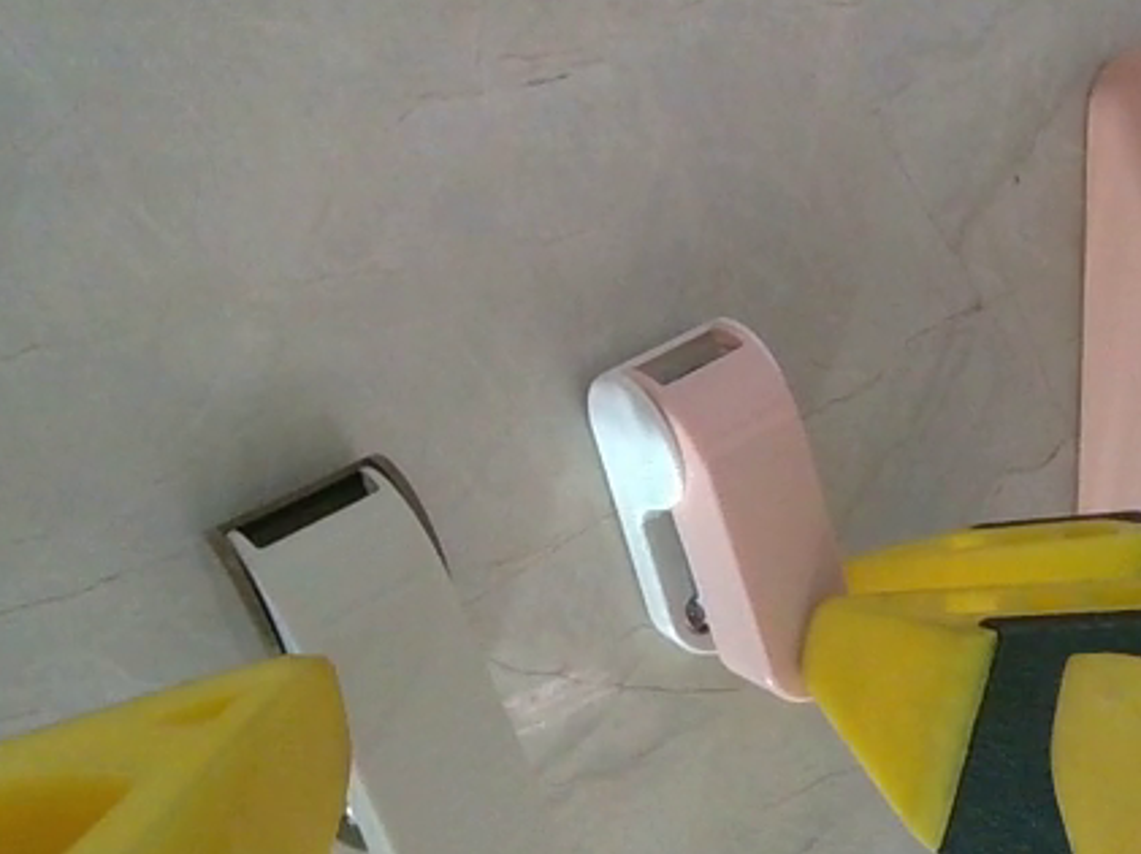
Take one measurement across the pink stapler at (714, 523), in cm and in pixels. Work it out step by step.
Physical span ≈ 3.7 cm
Endpoints: (630, 549), (820, 492)
Span in the image = √((820 - 630)² + (549 - 492)²) = 198 px
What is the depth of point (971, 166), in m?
0.25
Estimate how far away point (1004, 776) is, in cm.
15.2
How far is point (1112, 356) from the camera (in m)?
0.27
